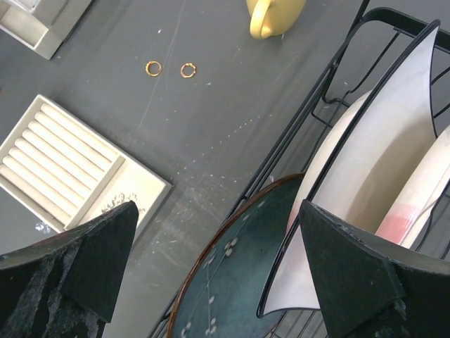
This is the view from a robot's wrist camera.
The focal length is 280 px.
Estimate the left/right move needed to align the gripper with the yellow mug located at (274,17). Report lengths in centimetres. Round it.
right by 7 cm
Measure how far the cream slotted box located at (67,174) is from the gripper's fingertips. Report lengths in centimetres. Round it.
roughly 32 cm
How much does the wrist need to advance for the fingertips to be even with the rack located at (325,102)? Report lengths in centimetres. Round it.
roughly 23 cm
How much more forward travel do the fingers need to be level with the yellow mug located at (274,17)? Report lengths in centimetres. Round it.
roughly 28 cm
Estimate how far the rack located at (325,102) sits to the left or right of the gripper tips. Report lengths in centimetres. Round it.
right by 14 cm
